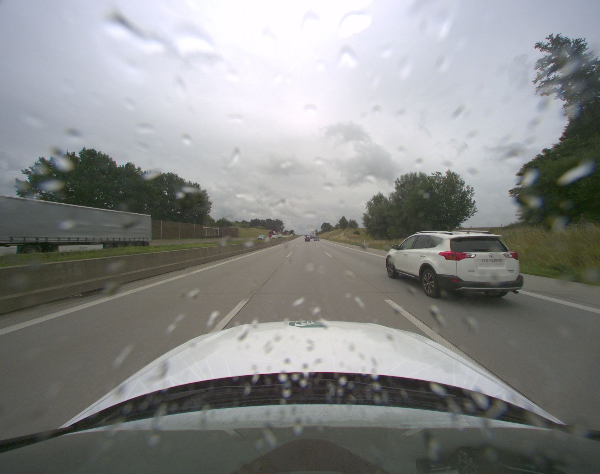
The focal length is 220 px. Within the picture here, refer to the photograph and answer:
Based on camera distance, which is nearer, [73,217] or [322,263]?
[322,263]

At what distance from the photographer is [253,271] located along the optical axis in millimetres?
10057

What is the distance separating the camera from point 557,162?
24.0 meters

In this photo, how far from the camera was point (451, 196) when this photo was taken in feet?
102

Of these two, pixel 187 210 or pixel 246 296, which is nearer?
pixel 246 296

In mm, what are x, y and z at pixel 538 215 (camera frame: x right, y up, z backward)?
(27956, 2417, -26750)

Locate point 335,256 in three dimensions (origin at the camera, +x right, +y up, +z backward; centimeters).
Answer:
(252, -162, -1798)

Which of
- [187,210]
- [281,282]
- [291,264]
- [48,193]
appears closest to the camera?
[281,282]

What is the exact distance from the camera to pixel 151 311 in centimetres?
474

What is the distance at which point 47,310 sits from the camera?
4777 millimetres

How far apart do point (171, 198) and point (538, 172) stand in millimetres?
64638

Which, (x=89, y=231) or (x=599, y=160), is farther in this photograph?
(x=599, y=160)

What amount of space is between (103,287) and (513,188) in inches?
1799

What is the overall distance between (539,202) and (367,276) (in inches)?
1203

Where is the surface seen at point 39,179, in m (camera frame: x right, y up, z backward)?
(-37.59, 7.82, -31.83)

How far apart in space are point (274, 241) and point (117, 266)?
37670 millimetres

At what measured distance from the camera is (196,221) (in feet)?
215

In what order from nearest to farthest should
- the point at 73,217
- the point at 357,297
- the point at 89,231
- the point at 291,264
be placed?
the point at 357,297 < the point at 291,264 < the point at 73,217 < the point at 89,231

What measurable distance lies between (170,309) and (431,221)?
1381 inches

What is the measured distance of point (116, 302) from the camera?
5434mm

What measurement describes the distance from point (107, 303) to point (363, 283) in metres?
6.97

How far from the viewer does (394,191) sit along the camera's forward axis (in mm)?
45922

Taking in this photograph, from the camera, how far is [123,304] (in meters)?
5.23
